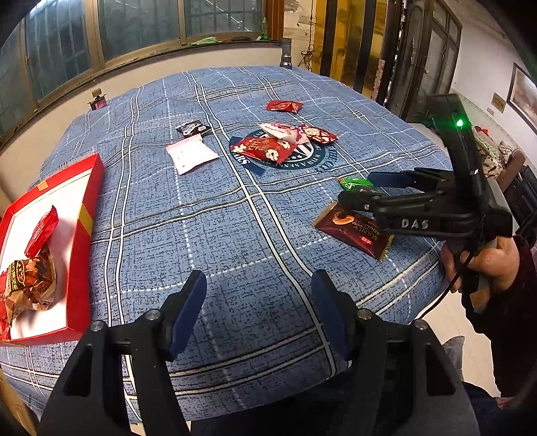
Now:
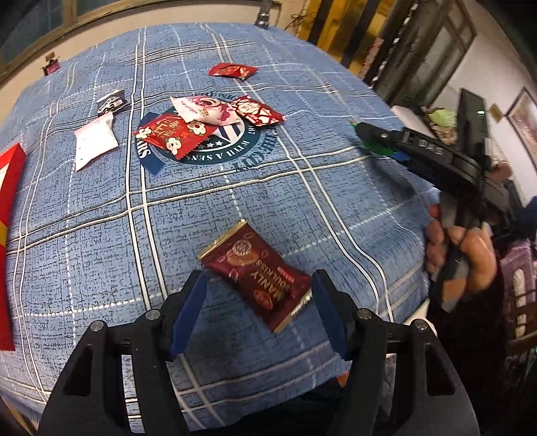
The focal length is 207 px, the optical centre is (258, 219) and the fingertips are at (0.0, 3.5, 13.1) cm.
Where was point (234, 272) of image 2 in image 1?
[342, 227]
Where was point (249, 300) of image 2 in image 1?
[358, 243]
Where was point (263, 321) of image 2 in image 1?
[369, 255]
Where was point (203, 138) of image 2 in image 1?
[290, 152]
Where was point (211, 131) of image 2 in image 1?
[293, 147]
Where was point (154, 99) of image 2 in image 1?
[232, 127]
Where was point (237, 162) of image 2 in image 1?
[317, 167]
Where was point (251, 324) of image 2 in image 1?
[362, 259]
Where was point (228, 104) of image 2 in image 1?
[299, 128]
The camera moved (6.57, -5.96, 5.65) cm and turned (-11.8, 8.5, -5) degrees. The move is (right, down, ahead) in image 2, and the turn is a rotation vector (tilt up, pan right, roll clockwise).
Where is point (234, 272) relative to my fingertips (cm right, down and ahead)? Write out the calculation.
In image 1: (342, 227)
Lens distortion: small
With the camera's turn undone = (342, 227) rotated by (11.8, -8.5, 5) degrees = (309, 190)
Disparity in y = 190 - 272 = -82 px
Pixels from centre = 190 - 219 = -29 px
Depth = (focal length * move down - pixels from centre * move ahead) / disparity = (207 * (-5.96) - (-29) * 5.65) / (-82) = (-1233.72 - (-163.85)) / (-82) = -1069.87 / (-82) = 13.0 cm
Right of the camera = (x - centre x) * depth / focal length = (234 - 258) * 13.0 / 207 = -1.5 cm
Down from the camera = (y - centre y) * depth / focal length = (272 - 219) * 13.0 / 207 = 3.3 cm
From the fingertips = (right, down, depth) - fingertips = (-1.5, 3.3, 13.0) - (0.0, 3.5, 13.1) = (-1.5, -0.2, -0.1) cm
If I closed now, would that point be between the fingertips? yes
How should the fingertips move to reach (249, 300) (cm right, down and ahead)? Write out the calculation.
In image 1: (358, 243)
Lens distortion: small
With the camera's turn undone = (358, 243) rotated by (11.8, -8.5, 5) degrees = (321, 207)
Disparity in y = 207 - 300 = -93 px
Pixels from centre = 207 - 219 = -12 px
Depth = (focal length * move down - pixels from centre * move ahead) / disparity = (207 * (-5.96) - (-12) * 5.65) / (-93) = (-1233.72 - (-67.8)) / (-93) = -1165.92 / (-93) = 12.5 cm
Right of the camera ~ -0.6 cm
Down from the camera ~ 5.2 cm
From the fingertips = (right, down, depth) - fingertips = (-0.6, 5.2, 12.5) - (0.0, 3.5, 13.1) = (-0.6, 1.7, -0.6) cm
If I closed now, would that point be between the fingertips? maybe
